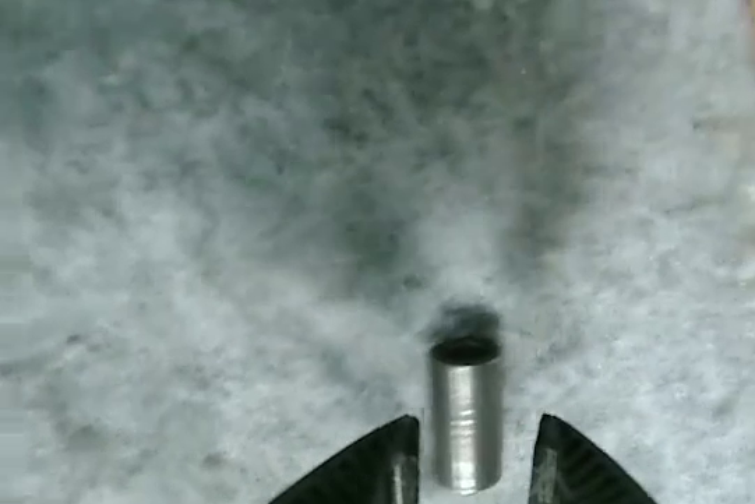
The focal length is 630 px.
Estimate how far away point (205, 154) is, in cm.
12.4
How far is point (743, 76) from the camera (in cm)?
15.8
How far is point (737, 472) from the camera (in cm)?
20.0
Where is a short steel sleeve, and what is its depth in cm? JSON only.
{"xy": [464, 409], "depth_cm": 14.5}
